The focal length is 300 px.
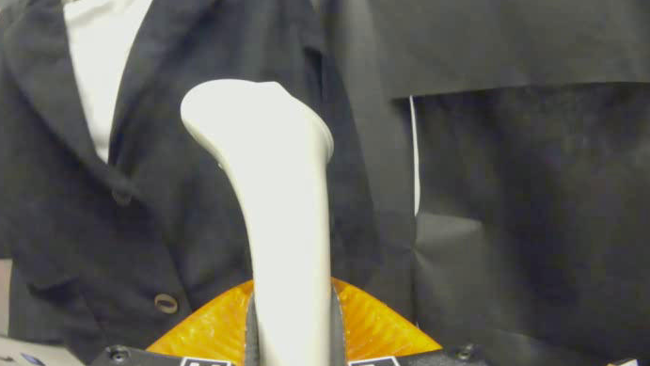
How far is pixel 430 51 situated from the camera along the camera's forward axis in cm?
60.1

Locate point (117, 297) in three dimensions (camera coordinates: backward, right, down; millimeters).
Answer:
(-210, -186, 128)

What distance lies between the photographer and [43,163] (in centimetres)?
17.2

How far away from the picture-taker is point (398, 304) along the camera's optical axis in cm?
94.3

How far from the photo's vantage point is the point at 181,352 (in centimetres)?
7.5

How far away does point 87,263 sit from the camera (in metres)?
0.197

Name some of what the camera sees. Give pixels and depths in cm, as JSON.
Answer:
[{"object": "white shirt", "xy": [102, 53], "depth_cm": 19.4}, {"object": "jacket", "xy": [177, 175], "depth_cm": 22.7}]

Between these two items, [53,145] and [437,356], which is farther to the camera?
[53,145]

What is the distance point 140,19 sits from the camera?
202 millimetres

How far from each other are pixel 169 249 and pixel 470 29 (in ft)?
2.126

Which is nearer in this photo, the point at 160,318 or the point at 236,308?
the point at 236,308

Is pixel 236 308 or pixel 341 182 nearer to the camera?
pixel 236 308

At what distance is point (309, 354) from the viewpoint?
94 mm

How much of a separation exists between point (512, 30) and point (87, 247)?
0.699m

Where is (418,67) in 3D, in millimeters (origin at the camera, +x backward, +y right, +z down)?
(-653, 230, -311)

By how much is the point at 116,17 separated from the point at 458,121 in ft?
2.449

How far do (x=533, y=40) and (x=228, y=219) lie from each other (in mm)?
561

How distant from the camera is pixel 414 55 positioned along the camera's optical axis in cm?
65.1
